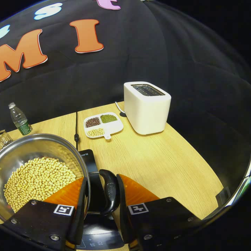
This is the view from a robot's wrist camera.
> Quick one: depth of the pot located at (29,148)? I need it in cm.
Roughly 18.0 cm.
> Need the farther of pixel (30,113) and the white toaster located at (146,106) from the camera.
Pixel (30,113).
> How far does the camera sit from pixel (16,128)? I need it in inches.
Roughly 20.0 in.
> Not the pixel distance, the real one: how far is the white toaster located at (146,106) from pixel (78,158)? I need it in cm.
Roughly 24.8 cm.
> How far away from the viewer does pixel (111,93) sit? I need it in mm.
Roughly 691 mm.
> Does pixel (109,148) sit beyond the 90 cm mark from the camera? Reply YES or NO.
NO.
